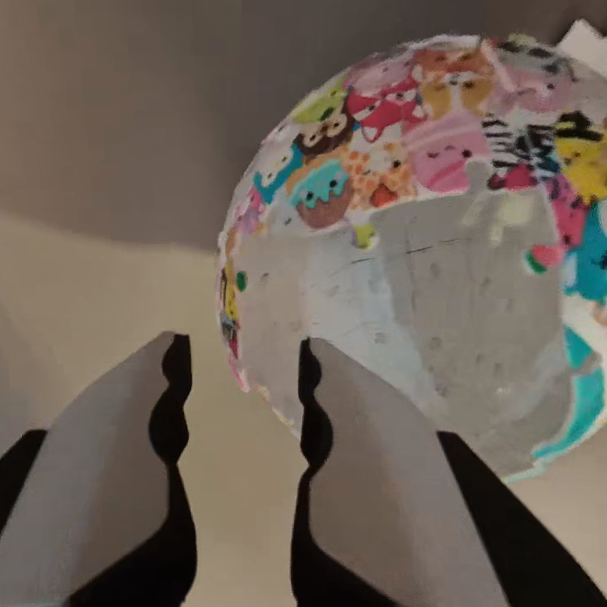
Could you estimate how far the spot at x=473, y=173 is from the camera (cm)? Roughly is fine. Leave out the unit. Answer: 11
Could you estimate how far the ball at x=448, y=255 is from the camera (cm)? Roughly is fine. Leave out the unit. Answer: 10
Could you estimate how far the spot at x=342, y=141 is from the camera (cm)? Roughly is fine. Leave out the unit. Answer: 11
